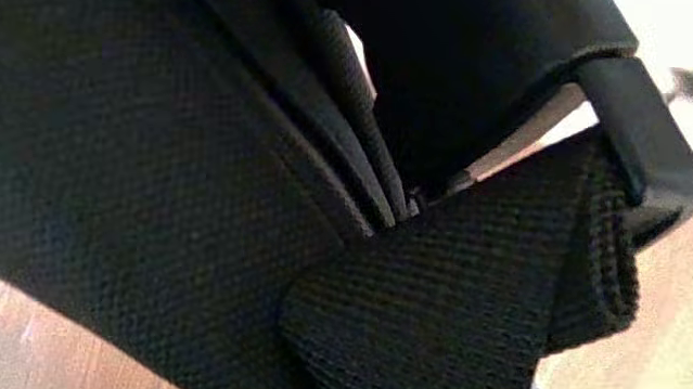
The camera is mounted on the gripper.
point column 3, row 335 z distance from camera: 50.8 centimeters.
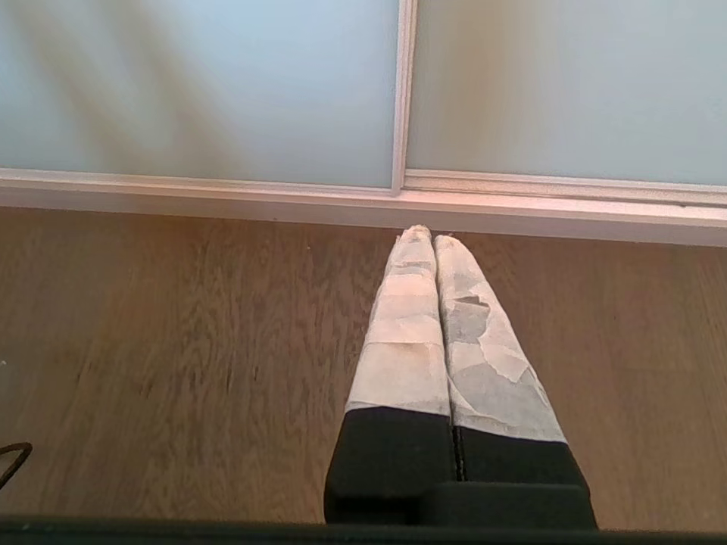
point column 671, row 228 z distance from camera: 75.0 centimeters.
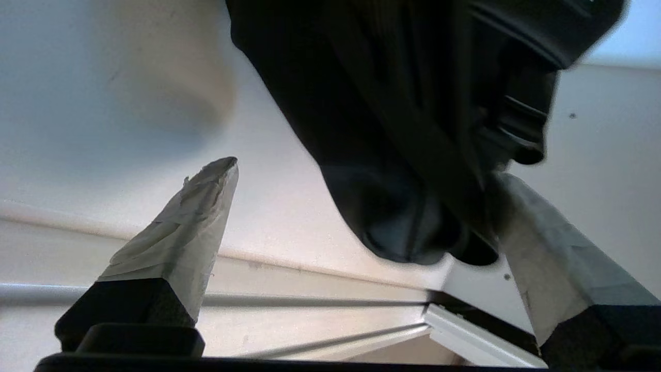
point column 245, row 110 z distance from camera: 16.6 centimeters.
